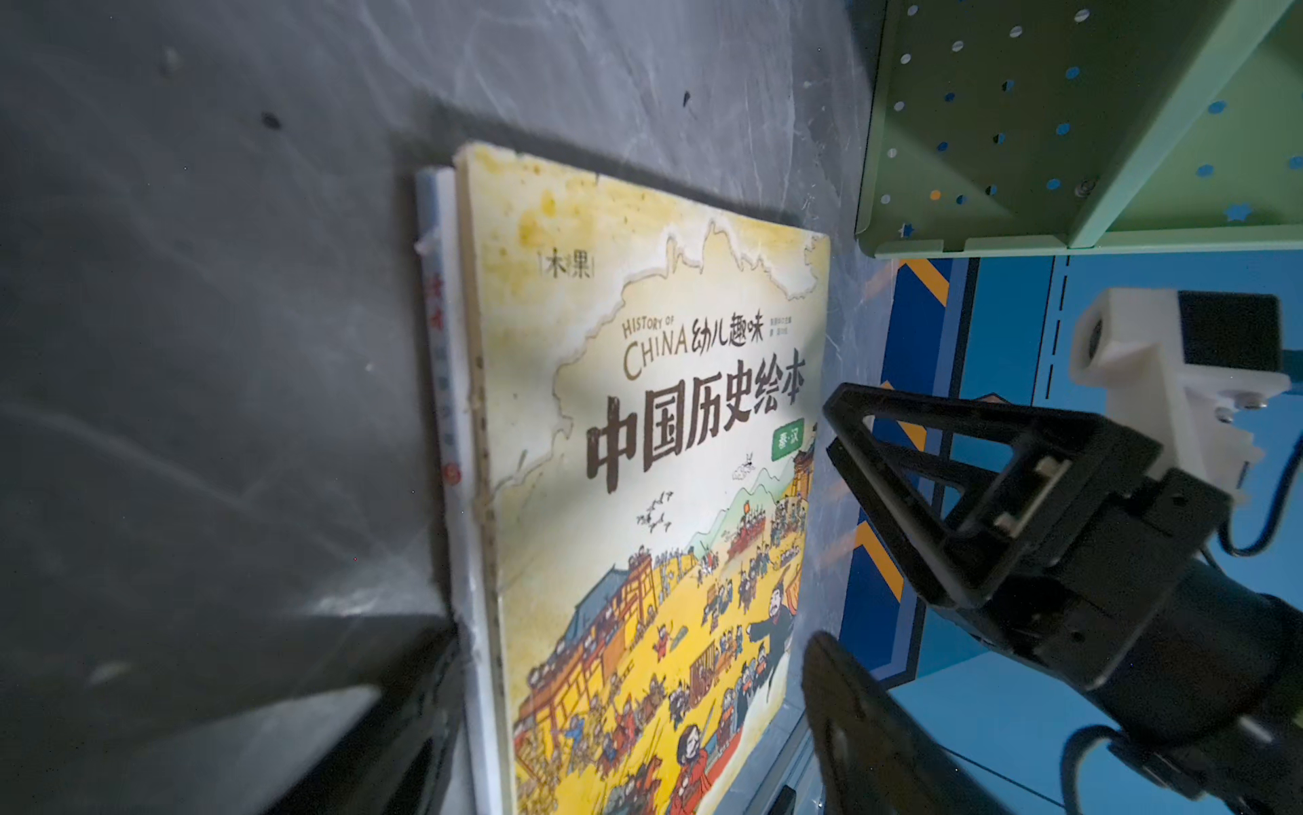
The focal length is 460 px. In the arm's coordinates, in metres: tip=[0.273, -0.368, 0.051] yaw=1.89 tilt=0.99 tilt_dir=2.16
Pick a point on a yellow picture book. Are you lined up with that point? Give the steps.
Yellow picture book: pixel (626, 310)
Going straight down, the gripper lands at: (546, 608)
Gap right in the image ~ 0.031 m
Gap up in the image ~ 0.065 m
Image right, in the arm's axes = (cos(yaw), sin(yaw)) = (cos(1.89), sin(1.89)) = (-0.314, 0.949)
Image up, in the arm's axes = (-sin(yaw), cos(yaw)) = (-0.949, -0.314)
Move = gap right * image right + gap up * image up = 0.031 * (-0.314, 0.949) + 0.065 * (-0.949, -0.314) = (-0.071, 0.009) m
Target = tip + move = (0.273, -0.368) + (-0.071, 0.009) = (0.202, -0.359) m
Length of the move = sqrt((-0.071)**2 + 0.009**2) = 0.072 m
Lined up (within 0.02 m)? 0.072 >= 0.02, so no
